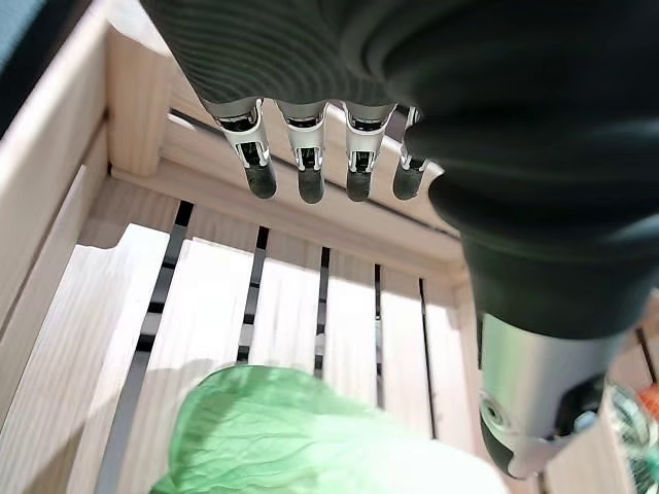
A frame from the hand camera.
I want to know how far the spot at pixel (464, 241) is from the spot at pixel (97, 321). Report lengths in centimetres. about 28.9 cm
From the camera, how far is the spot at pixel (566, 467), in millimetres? about 320 mm
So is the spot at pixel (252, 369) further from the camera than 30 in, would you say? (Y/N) N
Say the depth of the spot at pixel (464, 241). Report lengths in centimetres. about 7.1 cm
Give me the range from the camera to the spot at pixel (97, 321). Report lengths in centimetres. about 25.5 cm
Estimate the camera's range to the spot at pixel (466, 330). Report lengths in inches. about 17.9 in
